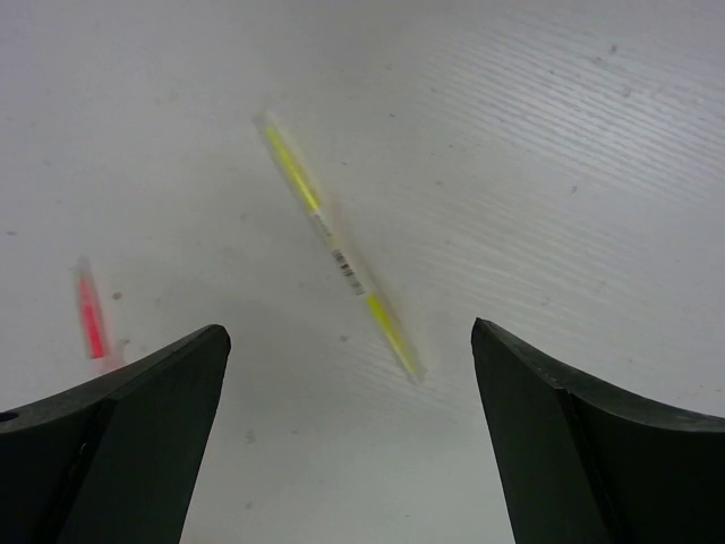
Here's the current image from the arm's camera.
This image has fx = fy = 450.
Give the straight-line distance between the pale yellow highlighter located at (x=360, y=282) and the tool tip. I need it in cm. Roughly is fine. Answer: Around 8cm to the pale yellow highlighter located at (x=360, y=282).
